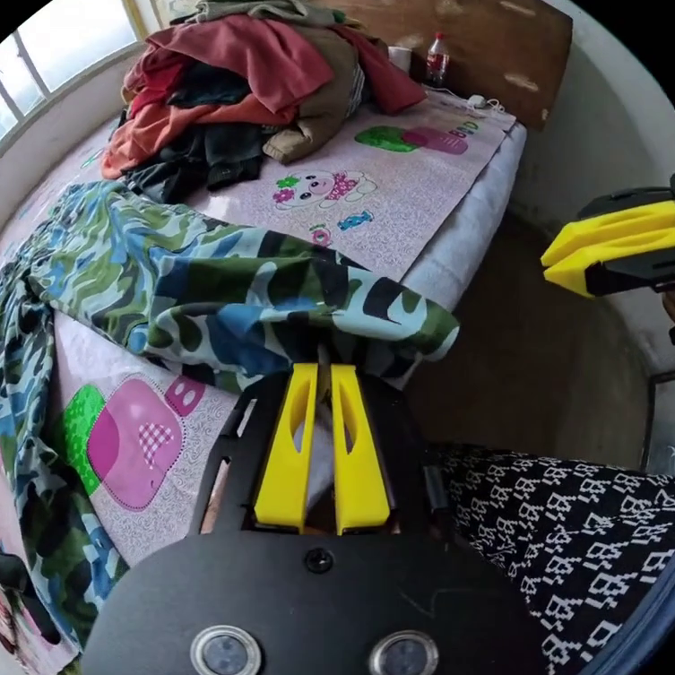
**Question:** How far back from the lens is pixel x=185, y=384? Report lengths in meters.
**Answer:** 0.22

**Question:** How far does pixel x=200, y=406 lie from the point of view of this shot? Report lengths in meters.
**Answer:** 0.21

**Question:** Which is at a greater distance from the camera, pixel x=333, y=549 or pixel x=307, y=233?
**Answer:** pixel x=307, y=233

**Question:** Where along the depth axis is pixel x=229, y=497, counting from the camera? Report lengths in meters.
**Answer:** 0.06

